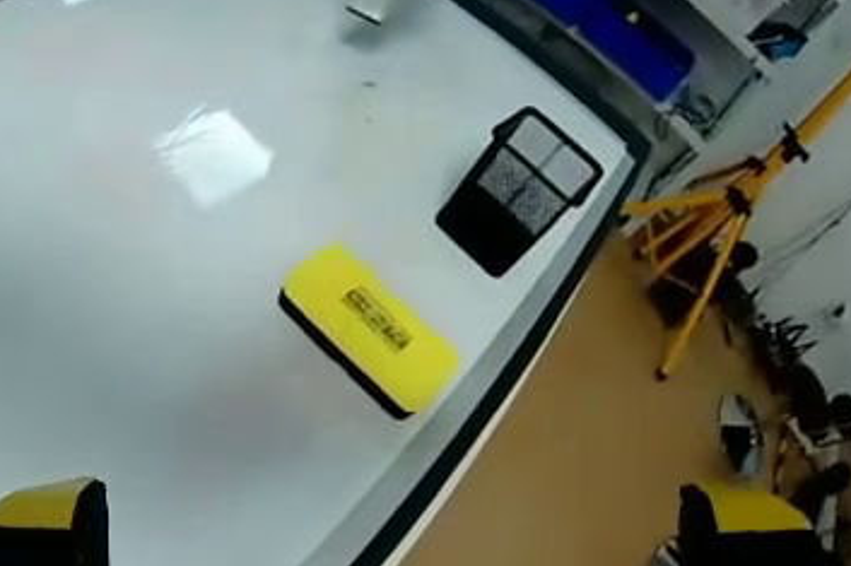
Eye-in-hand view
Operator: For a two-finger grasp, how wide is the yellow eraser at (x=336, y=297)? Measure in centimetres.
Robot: 5.3 centimetres.
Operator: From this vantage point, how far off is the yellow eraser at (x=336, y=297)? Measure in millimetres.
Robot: 293 millimetres.
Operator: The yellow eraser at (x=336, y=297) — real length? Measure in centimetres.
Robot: 11.0 centimetres.
